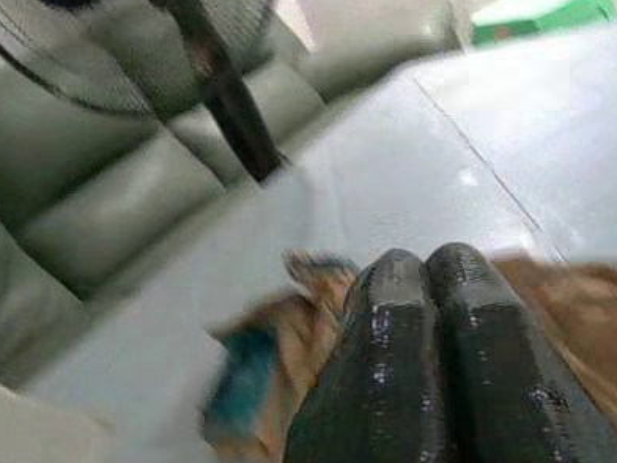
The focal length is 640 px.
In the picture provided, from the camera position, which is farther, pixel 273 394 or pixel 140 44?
pixel 140 44

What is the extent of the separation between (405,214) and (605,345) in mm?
225

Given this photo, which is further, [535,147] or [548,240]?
[535,147]

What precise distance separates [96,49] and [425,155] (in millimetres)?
487

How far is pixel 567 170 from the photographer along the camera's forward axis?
0.389 metres

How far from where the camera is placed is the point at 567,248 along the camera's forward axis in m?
0.318

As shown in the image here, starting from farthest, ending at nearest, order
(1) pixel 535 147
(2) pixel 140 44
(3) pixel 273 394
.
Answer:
(2) pixel 140 44 > (1) pixel 535 147 > (3) pixel 273 394

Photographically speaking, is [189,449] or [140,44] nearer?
[189,449]

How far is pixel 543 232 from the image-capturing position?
340 millimetres

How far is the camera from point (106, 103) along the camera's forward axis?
815 millimetres

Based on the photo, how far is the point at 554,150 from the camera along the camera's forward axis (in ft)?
1.379

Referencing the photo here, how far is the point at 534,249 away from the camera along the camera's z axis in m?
0.329

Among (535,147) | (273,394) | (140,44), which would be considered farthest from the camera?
(140,44)

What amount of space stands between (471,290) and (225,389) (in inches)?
9.60

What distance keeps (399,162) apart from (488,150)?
0.256 ft

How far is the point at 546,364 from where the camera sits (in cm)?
6.4

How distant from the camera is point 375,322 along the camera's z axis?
70mm

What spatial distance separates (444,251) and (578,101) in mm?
429

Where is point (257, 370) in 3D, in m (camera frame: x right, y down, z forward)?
(-0.024, 0.066, 0.304)

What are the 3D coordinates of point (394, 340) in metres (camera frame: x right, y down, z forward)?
(0.009, 0.012, 0.066)

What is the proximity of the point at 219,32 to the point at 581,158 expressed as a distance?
1.617 ft

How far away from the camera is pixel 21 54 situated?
764 mm

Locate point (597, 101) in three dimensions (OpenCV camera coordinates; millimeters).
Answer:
(217, -98, 462)
